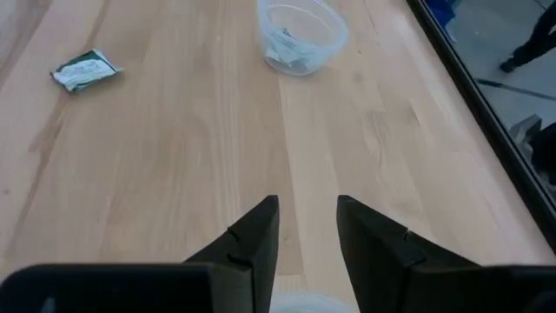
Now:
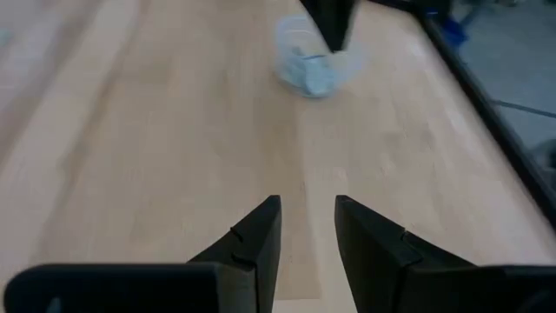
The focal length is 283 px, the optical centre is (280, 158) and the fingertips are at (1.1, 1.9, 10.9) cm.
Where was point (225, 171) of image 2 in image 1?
[207, 158]
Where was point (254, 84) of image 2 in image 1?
[236, 62]
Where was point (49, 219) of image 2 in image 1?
[24, 206]
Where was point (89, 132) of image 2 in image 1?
[62, 111]
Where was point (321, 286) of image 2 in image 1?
[303, 261]
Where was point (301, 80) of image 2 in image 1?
[285, 58]
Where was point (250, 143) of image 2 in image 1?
[233, 126]
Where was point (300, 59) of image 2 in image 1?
[284, 36]
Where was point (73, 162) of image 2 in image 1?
[47, 146]
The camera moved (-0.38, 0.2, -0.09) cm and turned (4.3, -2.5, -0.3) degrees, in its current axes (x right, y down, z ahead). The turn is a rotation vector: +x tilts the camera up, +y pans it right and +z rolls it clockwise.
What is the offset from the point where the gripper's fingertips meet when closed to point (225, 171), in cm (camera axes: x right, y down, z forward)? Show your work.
In image 1: (207, 158)
Lens distortion: small
With the camera's turn undone = (207, 158) rotated by (-4.3, 2.5, 0.3) degrees = (220, 179)
Disparity in y = 179 - 171 = 8 px, too small to triangulate
Depth ≈ 25.1 cm
Right of the camera = (x - centre x) · depth / focal length = (225 - 280) · 25.1 / 283 = -4.9 cm
Down from the camera = (y - centre y) · depth / focal length = (171 - 158) · 25.1 / 283 = 1.2 cm
From the fingertips = (right, down, depth) - fingertips = (-4.9, 1.2, 25.1) - (1.1, 1.9, 10.9) = (-6.0, -0.7, 14.2) cm
Is that point where the fingertips would close? no
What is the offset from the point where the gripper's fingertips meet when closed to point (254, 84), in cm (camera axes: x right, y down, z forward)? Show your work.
In image 1: (236, 62)
Lens distortion: small
With the camera's turn undone = (236, 62) rotated by (-4.3, 2.5, 0.3) degrees = (250, 85)
Disparity in x = 250 - 254 = -4 px, too small to triangulate
Depth ≈ 32.9 cm
Right of the camera = (x - centre x) · depth / focal length = (254 - 280) · 32.9 / 283 = -3.0 cm
Down from the camera = (y - centre y) · depth / focal length = (84 - 158) · 32.9 / 283 = -8.6 cm
From the fingertips = (right, down, depth) - fingertips = (-3.0, -8.6, 32.9) - (1.1, 1.9, 10.9) = (-4.1, -10.5, 22.0) cm
Is that point where the fingertips would close? no
